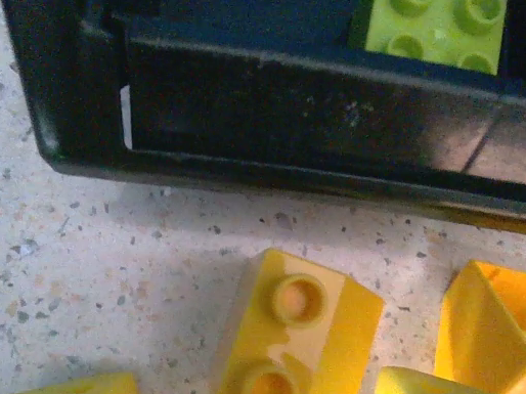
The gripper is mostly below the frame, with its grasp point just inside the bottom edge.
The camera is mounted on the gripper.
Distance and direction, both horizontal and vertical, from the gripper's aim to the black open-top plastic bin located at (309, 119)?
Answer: The offset is 0.9 cm to the right and 6.1 cm up.
